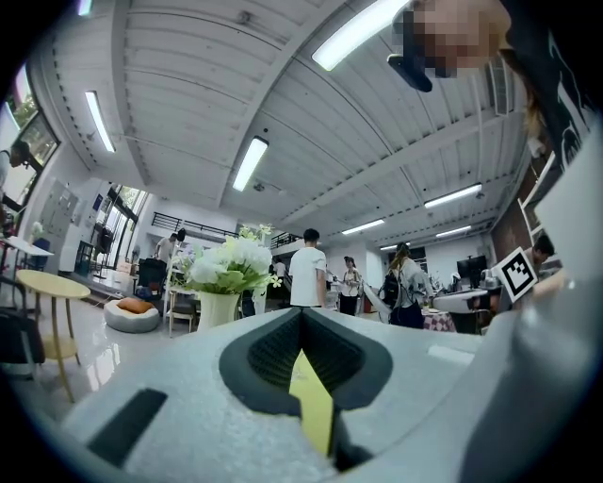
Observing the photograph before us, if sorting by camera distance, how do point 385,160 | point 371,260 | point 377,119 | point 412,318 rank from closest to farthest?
point 412,318
point 377,119
point 385,160
point 371,260

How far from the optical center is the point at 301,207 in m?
3.50

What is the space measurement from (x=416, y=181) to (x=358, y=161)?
52.58 inches

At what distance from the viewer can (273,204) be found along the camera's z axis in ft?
11.26

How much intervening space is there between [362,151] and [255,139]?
151.4 cm

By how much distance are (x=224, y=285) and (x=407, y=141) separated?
8.387ft

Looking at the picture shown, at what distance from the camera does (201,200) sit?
3021mm

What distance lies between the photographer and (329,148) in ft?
6.17

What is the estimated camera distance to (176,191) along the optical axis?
2.69 metres

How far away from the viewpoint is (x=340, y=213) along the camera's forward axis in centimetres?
362.7

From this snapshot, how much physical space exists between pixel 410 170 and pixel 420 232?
3117mm

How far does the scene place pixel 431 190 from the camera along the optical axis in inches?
91.16

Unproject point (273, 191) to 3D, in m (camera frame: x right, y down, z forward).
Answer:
(-0.590, -0.986, 2.959)

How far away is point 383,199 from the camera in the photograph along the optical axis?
113.93 inches

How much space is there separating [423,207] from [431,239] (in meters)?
1.86

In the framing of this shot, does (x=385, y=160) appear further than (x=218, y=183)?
No

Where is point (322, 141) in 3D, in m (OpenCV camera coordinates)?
(0.304, -1.362, 1.771)

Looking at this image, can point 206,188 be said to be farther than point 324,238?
No

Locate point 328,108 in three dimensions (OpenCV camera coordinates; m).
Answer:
(0.320, -1.513, 1.320)

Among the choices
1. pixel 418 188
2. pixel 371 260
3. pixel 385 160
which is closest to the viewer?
pixel 385 160

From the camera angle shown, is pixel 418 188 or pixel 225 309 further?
pixel 418 188

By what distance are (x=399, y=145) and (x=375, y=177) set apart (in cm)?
62.4

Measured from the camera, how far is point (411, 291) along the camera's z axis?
1.20 m
